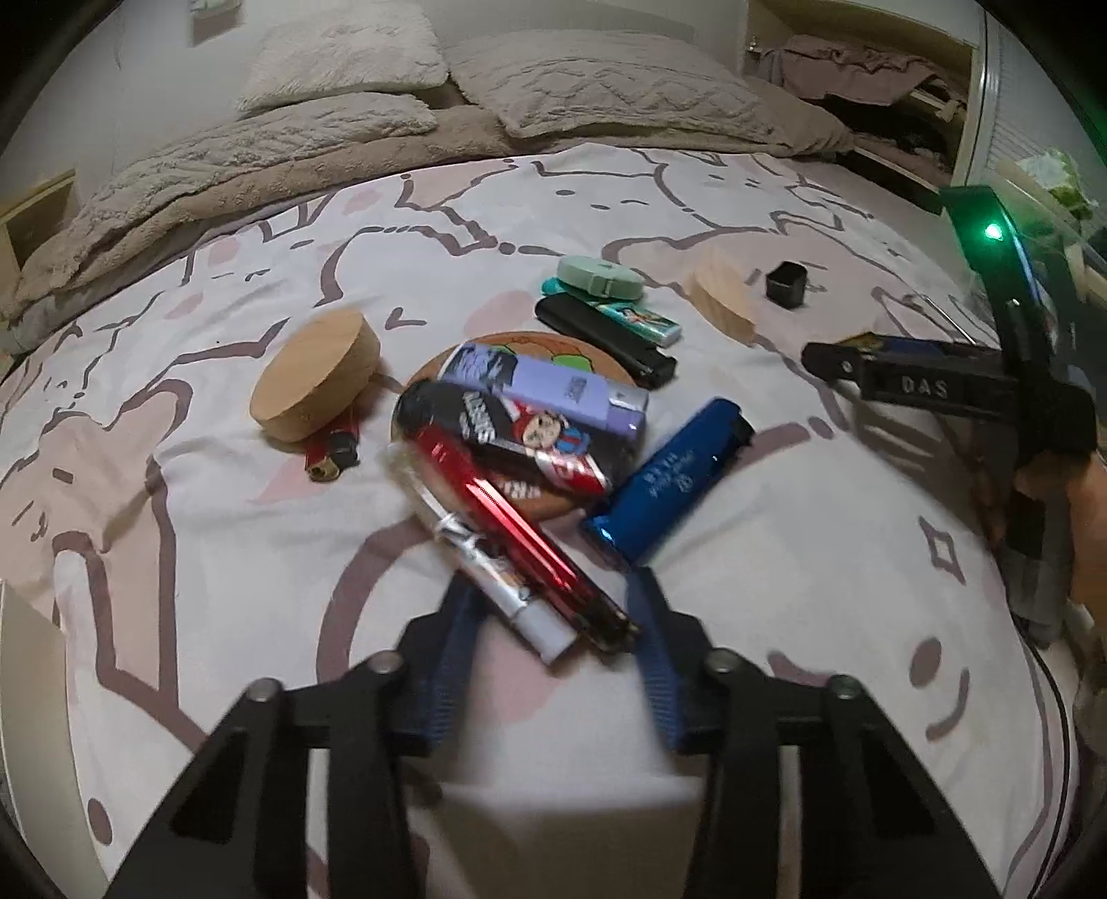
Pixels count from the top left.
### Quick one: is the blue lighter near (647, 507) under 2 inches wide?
yes

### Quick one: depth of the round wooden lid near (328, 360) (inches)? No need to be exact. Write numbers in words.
six inches

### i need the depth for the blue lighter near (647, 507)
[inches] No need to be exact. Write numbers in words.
five inches

